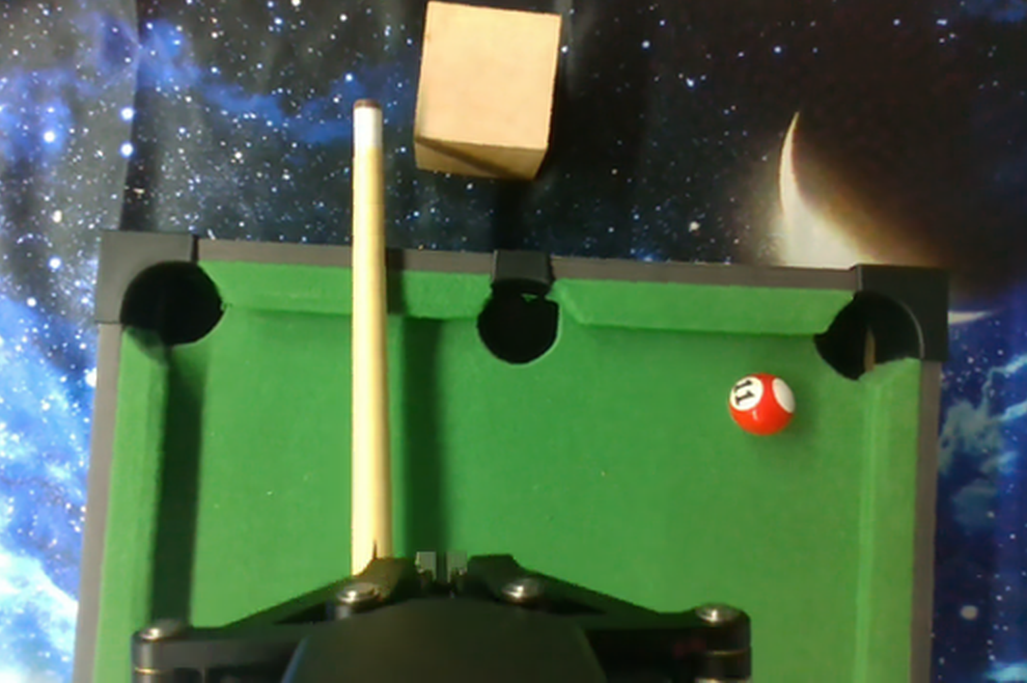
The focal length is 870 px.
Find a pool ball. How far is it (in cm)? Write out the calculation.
Position in the image: (763, 400)
Edges: (762, 375), (762, 435)
Size in the image = 435 - 375 = 60 px
Physical size ~ 2.4 cm
Depth = focal length * physical size / size in the image = 870 * 2.4 / 60 = 34.8 cm
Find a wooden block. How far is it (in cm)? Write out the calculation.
Position in the image: (487, 45)
Edges: (418, 85), (553, 99)
Size in the image = sqrt((553 - 418)**2 + (99 - 85)**2) = 136 px
Physical size ~ 5.8 cm
Depth = focal length * physical size / size in the image = 870 * 5.8 / 136 = 37.1 cm
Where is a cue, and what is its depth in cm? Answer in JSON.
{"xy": [371, 435], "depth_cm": 34.3}
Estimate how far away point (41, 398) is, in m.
0.424
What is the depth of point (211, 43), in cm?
43.3
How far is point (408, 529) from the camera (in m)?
0.370
